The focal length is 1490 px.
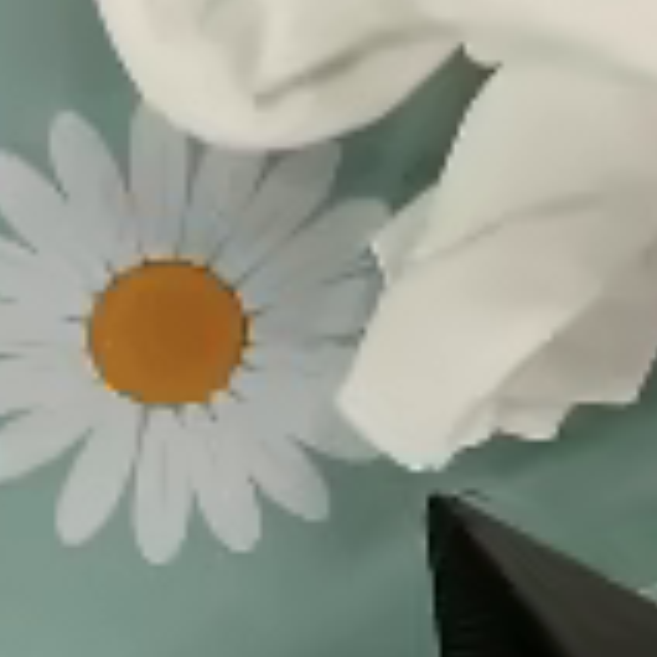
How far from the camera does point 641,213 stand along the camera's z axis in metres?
0.32

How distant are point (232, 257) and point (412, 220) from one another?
4.4 cm

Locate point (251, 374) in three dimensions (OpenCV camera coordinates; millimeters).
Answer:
(-19, 11, 358)

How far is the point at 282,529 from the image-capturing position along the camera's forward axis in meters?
0.37

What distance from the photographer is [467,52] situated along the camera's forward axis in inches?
13.39

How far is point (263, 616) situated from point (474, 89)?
140 mm

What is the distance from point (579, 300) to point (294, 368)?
0.250 feet

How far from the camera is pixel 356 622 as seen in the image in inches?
14.85

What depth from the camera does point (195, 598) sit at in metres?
0.37

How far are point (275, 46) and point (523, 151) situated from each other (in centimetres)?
5.6

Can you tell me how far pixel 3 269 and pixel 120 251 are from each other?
2.8 centimetres

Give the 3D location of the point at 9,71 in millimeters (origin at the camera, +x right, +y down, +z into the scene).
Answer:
(-73, -59, 335)

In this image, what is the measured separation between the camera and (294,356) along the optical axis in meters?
0.36

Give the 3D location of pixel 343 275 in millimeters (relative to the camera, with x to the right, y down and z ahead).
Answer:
(4, -12, 353)

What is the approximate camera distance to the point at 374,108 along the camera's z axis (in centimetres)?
33.1

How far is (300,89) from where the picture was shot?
0.32m

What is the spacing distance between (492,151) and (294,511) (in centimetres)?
10.8

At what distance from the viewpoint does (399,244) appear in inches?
13.30
